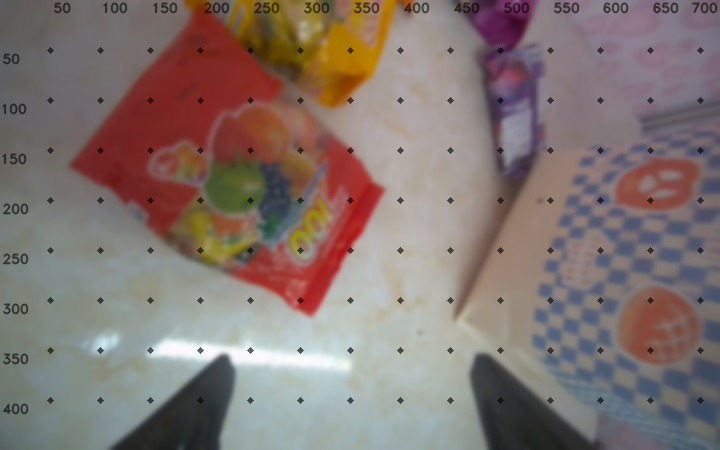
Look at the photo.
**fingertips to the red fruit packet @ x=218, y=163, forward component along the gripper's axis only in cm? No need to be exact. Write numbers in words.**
nine centimetres

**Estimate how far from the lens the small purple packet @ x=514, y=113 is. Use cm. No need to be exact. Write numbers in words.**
thirty-four centimetres

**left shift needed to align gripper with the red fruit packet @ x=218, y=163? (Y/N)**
Y

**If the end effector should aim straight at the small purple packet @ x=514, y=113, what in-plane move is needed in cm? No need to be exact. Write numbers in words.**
right twenty-three centimetres; up six centimetres

